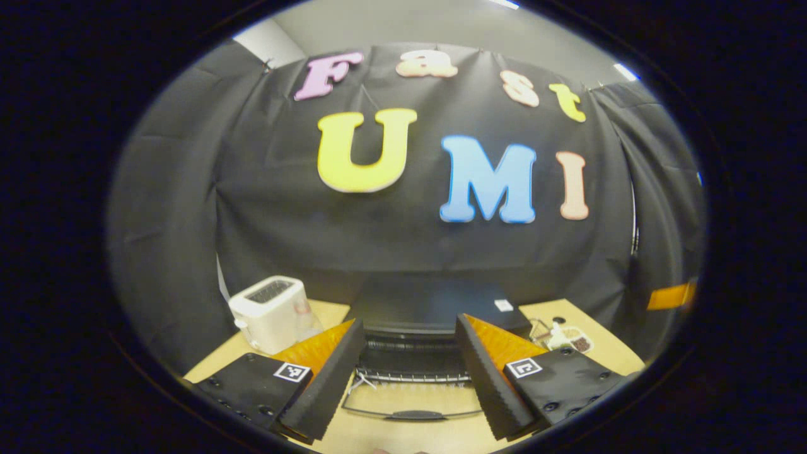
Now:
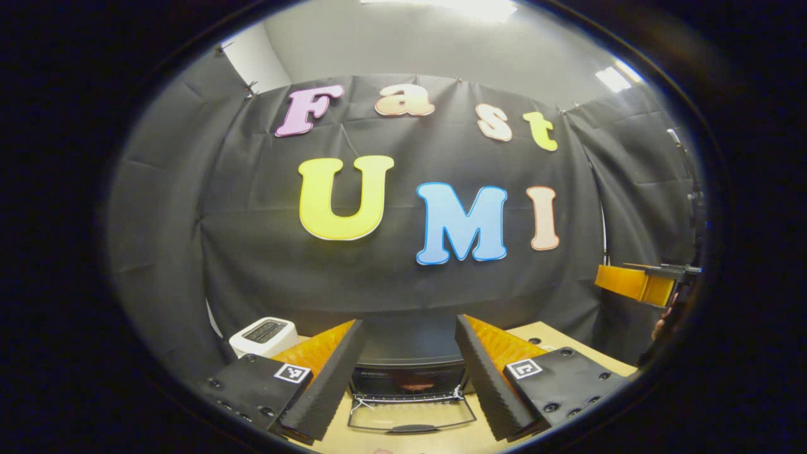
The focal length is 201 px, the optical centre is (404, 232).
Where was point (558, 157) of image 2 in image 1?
[587, 128]
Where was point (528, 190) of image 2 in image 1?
[558, 154]
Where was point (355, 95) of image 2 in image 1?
[375, 60]
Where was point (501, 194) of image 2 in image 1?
[530, 154]
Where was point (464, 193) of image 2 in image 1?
[491, 150]
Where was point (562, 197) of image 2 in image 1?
[591, 167]
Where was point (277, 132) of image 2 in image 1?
[296, 96]
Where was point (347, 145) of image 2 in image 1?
[368, 102]
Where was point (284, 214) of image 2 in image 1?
[302, 169]
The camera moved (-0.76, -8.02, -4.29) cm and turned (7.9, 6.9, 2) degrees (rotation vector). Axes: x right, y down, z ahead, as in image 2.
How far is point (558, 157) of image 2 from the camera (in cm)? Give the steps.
Match in image 1: (587, 128)
Lens distortion: too large to triangulate
Depth ≈ 76.3 cm
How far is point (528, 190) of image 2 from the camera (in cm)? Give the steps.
Match in image 1: (558, 154)
Lens distortion: too large to triangulate
Depth ≈ 72.4 cm
